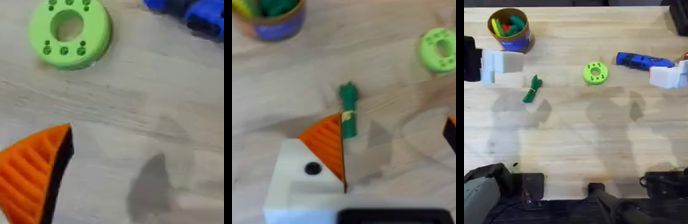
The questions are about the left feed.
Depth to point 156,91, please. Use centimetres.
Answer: 40.0
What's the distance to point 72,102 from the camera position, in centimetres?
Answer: 41.8
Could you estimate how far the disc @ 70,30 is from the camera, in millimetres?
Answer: 432
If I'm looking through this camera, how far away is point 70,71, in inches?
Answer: 16.7
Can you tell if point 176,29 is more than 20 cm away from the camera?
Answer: Yes.
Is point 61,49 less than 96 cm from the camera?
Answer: Yes.
